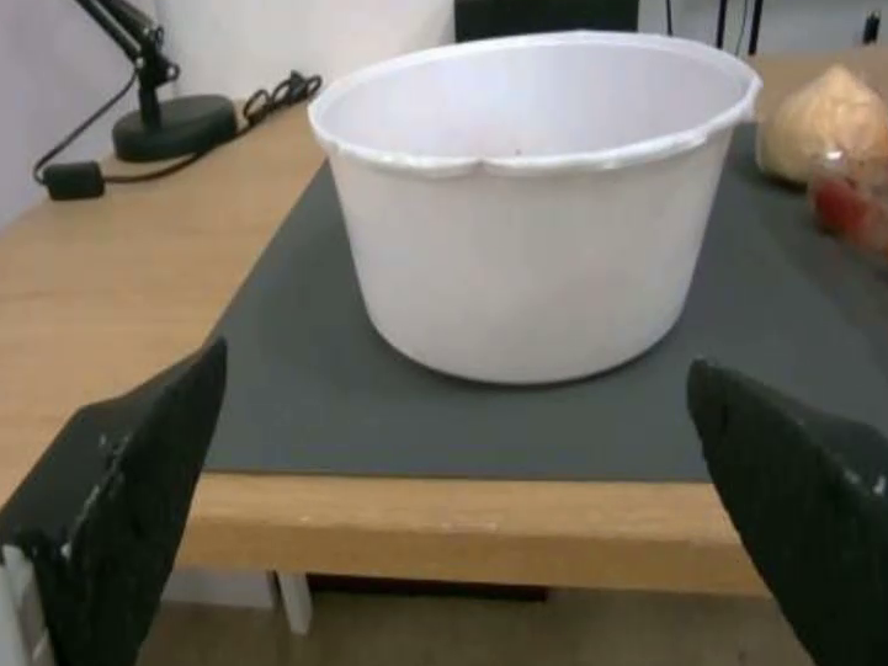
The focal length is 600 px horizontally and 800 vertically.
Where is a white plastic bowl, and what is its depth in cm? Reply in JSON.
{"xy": [536, 204], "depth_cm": 23.2}
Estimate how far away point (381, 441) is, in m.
0.275
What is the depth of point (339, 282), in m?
0.387
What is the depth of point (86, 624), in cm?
7.7
